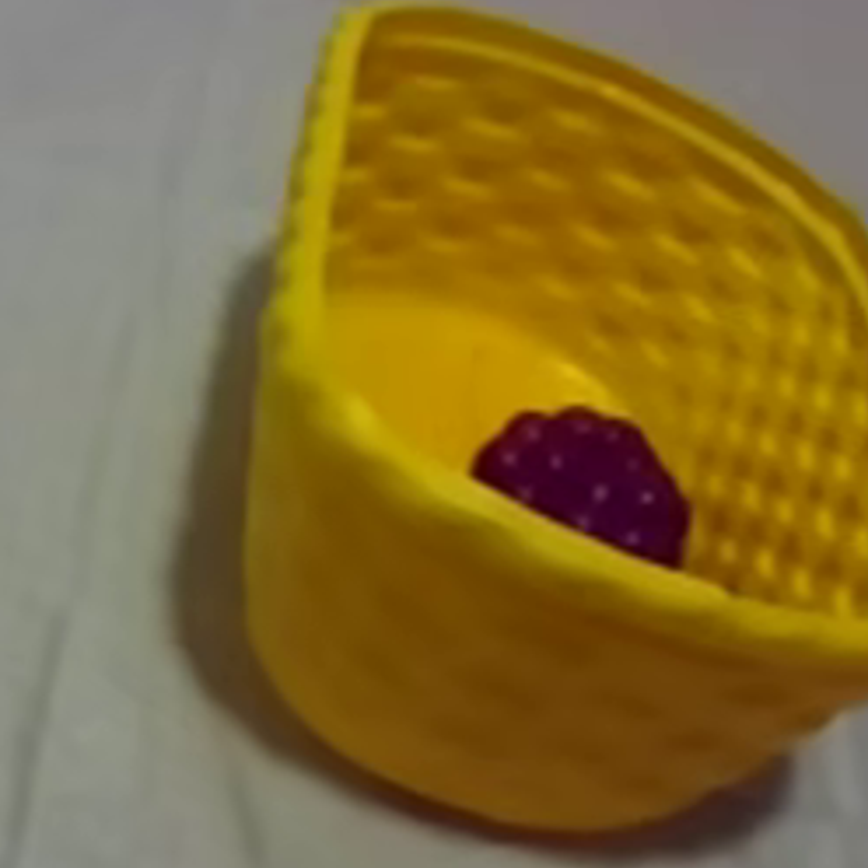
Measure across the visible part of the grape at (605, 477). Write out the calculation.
Actual size ≈ 5.6 cm
Opposite edges: (501, 432), (687, 513)
Size in the image = √((687 - 501)² + (513 - 432)²) = 203 px
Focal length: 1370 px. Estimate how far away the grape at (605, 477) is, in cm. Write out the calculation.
Distance = focal length · actual size / size in the image = 1370 · 5.6 / 203 = 37.8 cm
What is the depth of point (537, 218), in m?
0.42
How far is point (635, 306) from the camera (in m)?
0.44
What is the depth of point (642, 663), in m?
0.26
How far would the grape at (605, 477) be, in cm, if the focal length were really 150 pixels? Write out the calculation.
Distance = focal length · actual size / size in the image = 150 · 5.6 / 203 = 4.1 cm
